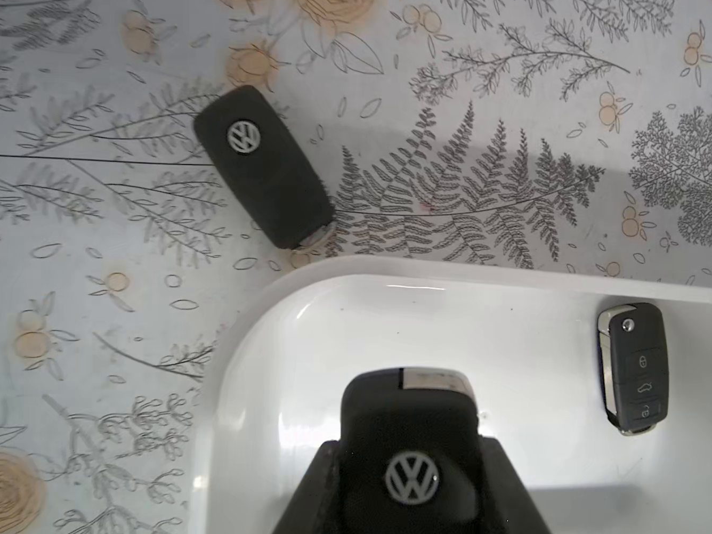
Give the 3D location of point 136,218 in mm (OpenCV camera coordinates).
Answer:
(-96, -21, 174)

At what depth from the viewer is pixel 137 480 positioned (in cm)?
18.9

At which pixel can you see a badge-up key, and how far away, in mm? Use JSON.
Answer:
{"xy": [263, 166], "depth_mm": 157}

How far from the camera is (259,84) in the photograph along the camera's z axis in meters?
0.17

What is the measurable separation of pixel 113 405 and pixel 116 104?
12.6 cm

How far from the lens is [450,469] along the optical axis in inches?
3.02

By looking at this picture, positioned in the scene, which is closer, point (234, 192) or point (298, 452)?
point (234, 192)

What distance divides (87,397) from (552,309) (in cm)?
23.0

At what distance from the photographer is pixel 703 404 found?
6.75 inches

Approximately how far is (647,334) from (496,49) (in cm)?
15.9

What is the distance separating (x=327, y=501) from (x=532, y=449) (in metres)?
0.17

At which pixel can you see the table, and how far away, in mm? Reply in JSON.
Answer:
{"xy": [53, 272], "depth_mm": 176}

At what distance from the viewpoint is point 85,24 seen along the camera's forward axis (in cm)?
16.3

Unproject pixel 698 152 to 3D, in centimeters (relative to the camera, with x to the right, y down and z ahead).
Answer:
(19.9, -6.2, 18.1)

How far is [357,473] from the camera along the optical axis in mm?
80

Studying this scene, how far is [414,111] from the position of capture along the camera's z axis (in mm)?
172

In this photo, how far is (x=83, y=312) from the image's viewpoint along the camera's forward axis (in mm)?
178

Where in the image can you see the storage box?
(498,276)

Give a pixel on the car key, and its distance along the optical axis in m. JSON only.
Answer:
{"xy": [404, 411], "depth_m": 0.079}
